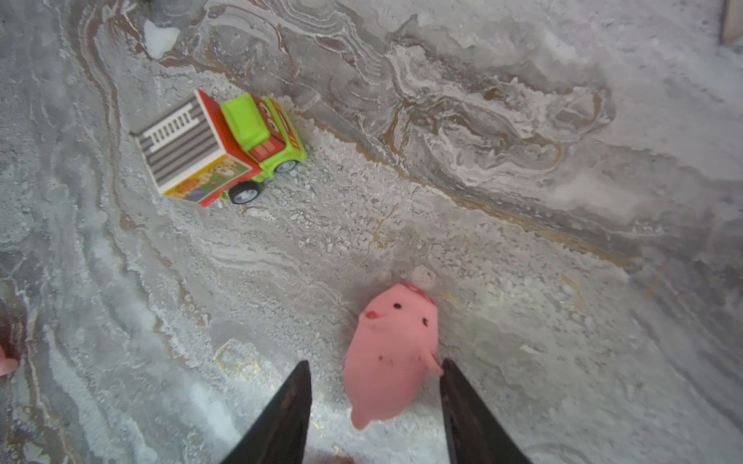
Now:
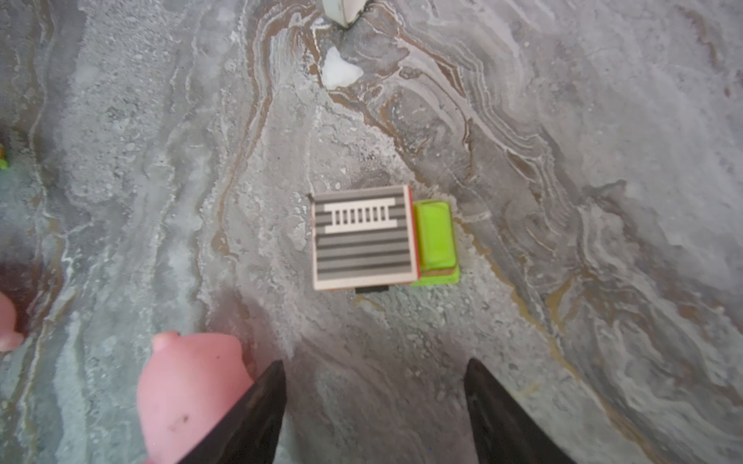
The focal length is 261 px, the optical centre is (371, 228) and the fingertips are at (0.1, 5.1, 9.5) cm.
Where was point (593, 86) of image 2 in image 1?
out of view
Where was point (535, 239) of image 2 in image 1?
[361, 97]
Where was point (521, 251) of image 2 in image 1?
[353, 112]
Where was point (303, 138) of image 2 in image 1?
[155, 109]
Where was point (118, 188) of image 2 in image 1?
[31, 221]
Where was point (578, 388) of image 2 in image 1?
[426, 192]
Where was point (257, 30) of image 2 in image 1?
[80, 38]
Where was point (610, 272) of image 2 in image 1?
[425, 94]
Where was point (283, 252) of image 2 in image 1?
[176, 205]
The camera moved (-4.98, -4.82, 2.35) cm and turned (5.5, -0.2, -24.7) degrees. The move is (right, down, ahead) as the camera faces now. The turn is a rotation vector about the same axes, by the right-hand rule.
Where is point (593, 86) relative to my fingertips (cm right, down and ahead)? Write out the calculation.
Match in image 1: out of view, so can't triangulate
Estimated depth ≈ 11.8 cm
Right of the camera ≈ 10.0 cm
Down from the camera ≈ -6.0 cm
Offset = (right, down, depth) - fingertips = (10.0, -6.0, 11.8) - (0.1, 5.1, 9.5) = (9.9, -11.1, 2.3) cm
If I closed now, would that point be between the fingertips? no
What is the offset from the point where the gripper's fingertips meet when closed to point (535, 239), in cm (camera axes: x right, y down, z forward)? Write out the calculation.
Match in image 1: (361, 97)
Lens distortion: small
Corrected for the turn = (361, 97) rotated by (-5.5, 0.2, 24.7) degrees = (410, 134)
Disparity in x = 410 - 535 = -125 px
Pixels from centre = 410 - 371 = 39 px
Depth = (focal length * move right - pixels from centre * move ahead) / disparity = (261 * (-4.98) - 39 * 2.35) / (-125) = (-1299.78 - 91.65) / (-125) = -1391.43 / (-125) = 11.1 cm
Right of the camera = (x - centre x) * depth / focal length = (535 - 371) * 11.1 / 261 = 7.0 cm
Down from the camera = (y - centre y) * depth / focal length = (239 - 228) * 11.1 / 261 = 0.5 cm
Offset = (right, down, depth) - fingertips = (7.0, 0.5, 11.1) - (0.1, 5.1, 9.5) = (6.9, -4.6, 1.6) cm
If I closed now, would that point be between the fingertips? no
